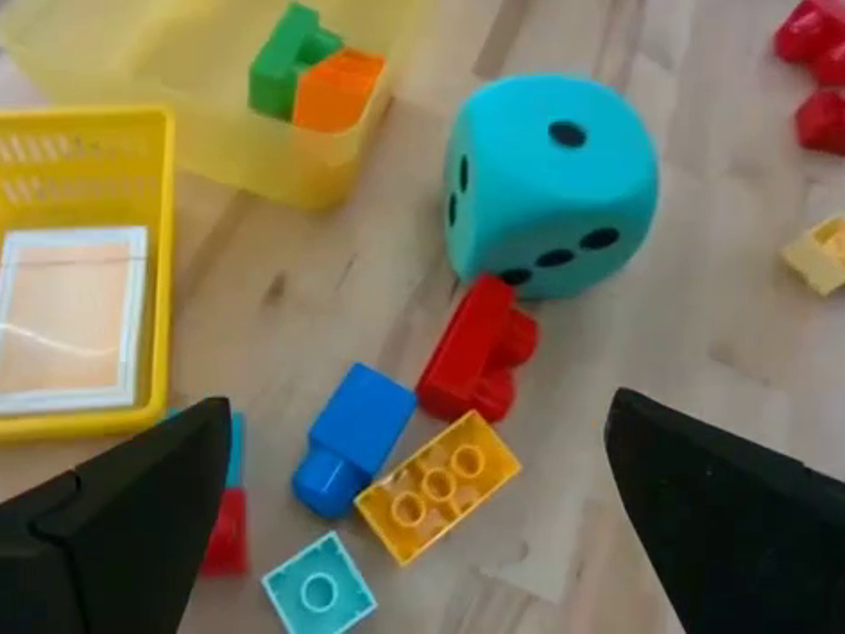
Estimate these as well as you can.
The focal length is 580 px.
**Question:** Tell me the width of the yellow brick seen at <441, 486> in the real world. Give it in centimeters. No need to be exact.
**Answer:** 3 cm

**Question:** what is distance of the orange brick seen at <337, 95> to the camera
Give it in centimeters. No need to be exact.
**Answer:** 28 cm

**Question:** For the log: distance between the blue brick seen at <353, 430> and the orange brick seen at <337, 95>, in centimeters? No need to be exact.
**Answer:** 16 cm

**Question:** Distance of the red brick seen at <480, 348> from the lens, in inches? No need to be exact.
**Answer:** 10 in

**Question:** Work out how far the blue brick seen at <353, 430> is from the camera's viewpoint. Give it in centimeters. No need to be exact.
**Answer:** 23 cm

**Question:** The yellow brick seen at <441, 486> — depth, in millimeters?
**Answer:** 239 mm

